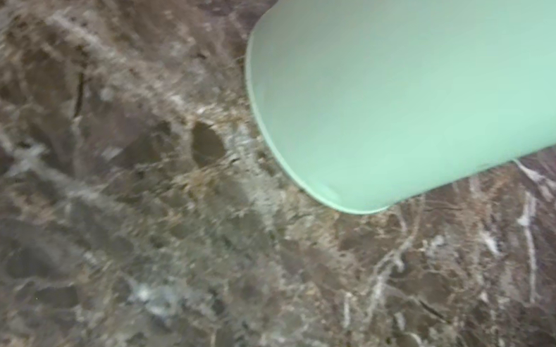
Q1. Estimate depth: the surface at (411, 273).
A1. Approx. 8.7in.

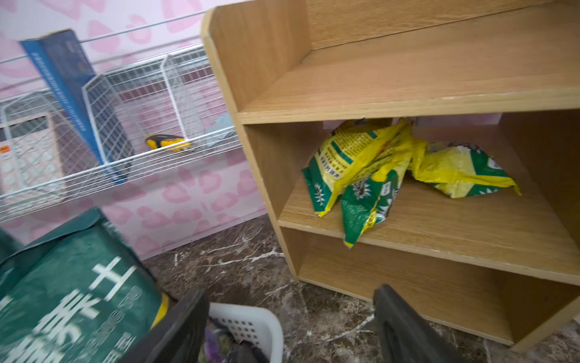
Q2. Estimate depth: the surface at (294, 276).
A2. Approx. 15.4in.

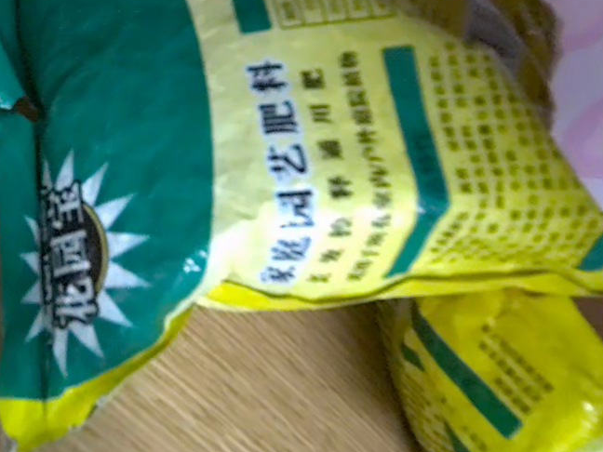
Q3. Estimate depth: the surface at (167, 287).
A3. Approx. 4.3in.

